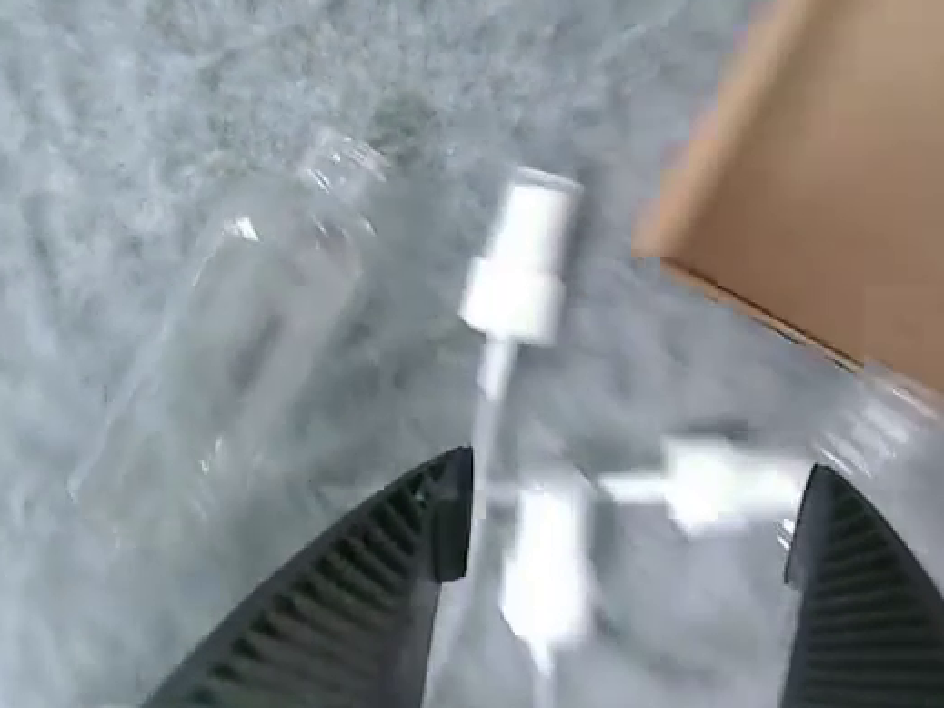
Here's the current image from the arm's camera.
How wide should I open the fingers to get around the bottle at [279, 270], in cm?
For the bottle at [279, 270], the width is 4.2 centimetres.
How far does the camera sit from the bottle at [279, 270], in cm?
The bottle at [279, 270] appears at a camera distance of 22.2 centimetres.
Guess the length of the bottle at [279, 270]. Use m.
The actual length of the bottle at [279, 270] is close to 0.135 metres.
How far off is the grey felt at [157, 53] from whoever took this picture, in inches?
Looking through the camera, the grey felt at [157, 53] is about 8.5 inches away.
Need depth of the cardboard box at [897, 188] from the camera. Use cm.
Relative to the camera, the cardboard box at [897, 188] sits at a depth of 21.2 centimetres.
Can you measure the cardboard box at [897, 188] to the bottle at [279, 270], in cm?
Going straight from the cardboard box at [897, 188] to the bottle at [279, 270] covers 16.4 centimetres.
